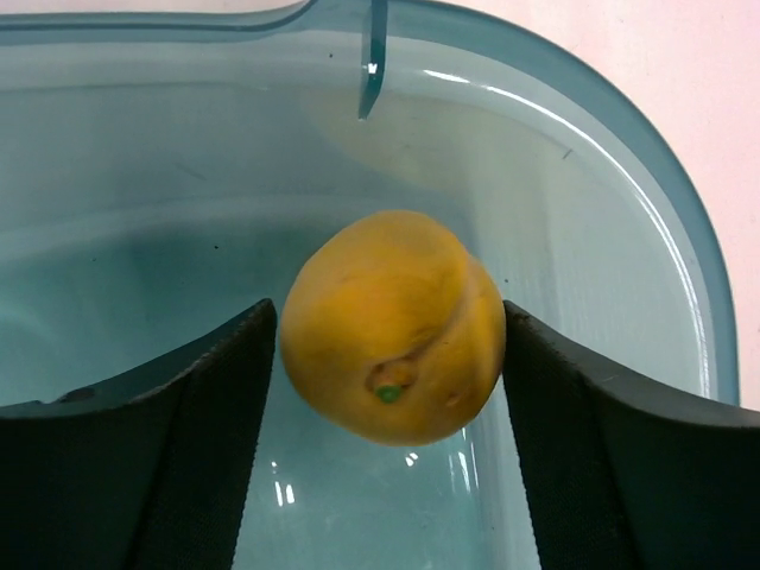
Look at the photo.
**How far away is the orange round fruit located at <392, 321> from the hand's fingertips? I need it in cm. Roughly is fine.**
4 cm

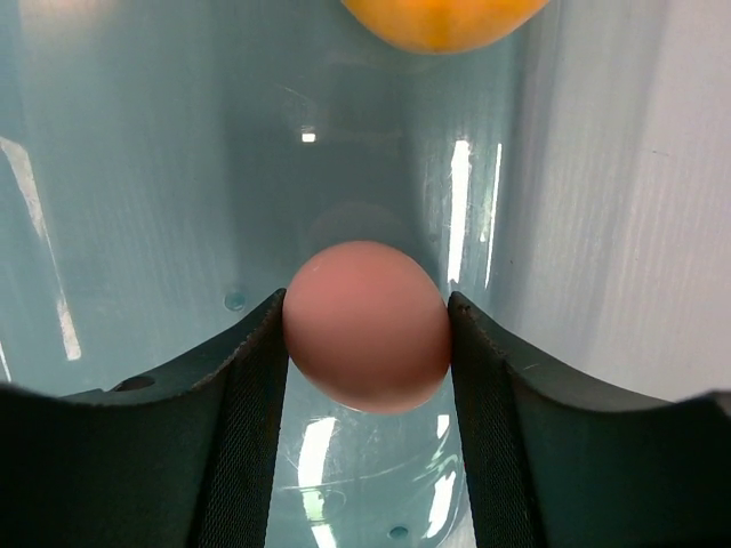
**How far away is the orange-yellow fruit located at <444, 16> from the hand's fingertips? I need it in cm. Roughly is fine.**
9 cm

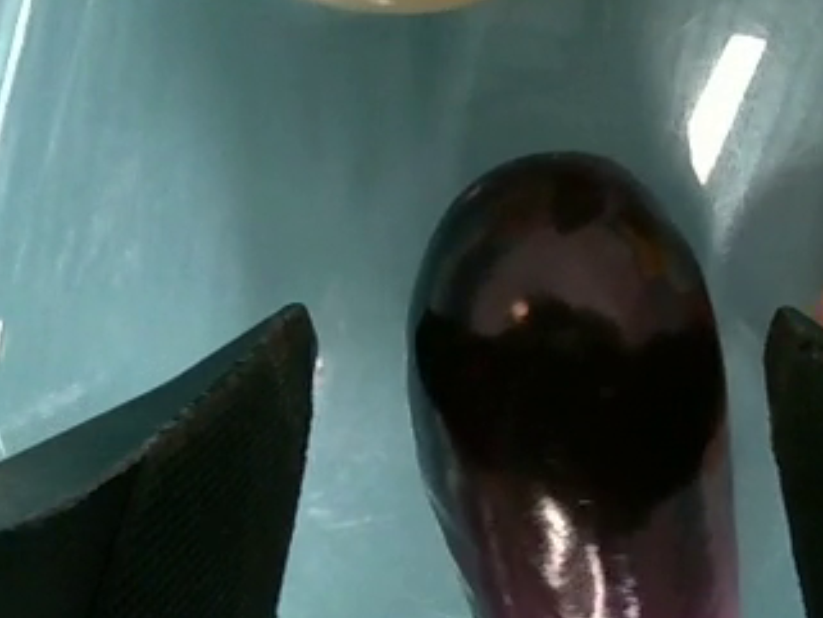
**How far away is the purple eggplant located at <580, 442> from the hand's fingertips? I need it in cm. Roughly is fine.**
2 cm

